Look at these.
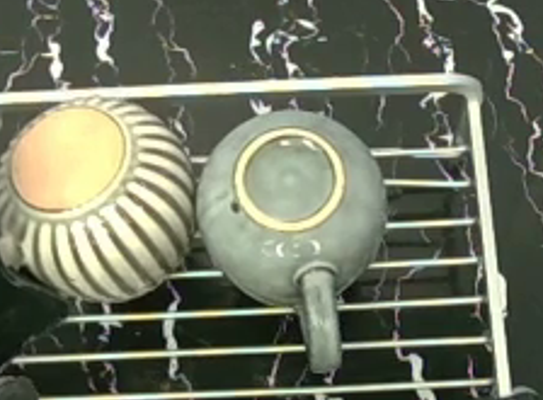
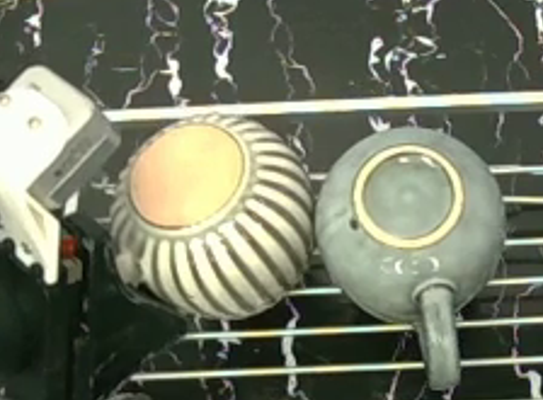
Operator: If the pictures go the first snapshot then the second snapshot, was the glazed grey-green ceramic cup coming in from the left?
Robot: yes
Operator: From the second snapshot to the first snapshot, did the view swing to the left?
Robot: no
